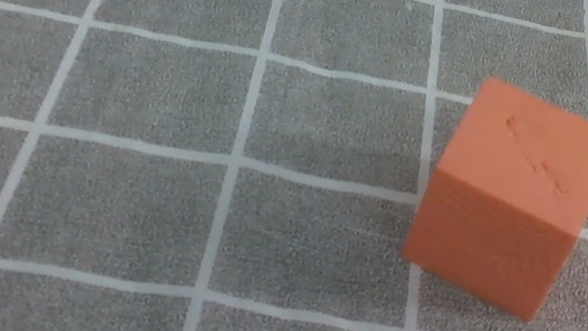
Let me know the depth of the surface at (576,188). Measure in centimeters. 22.4cm.
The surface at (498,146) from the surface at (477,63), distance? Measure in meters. 0.072m.
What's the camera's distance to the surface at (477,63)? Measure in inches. 11.6in.
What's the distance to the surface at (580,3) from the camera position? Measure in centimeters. 32.1cm.
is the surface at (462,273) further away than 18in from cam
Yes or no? No.
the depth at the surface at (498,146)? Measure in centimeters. 22.9cm.
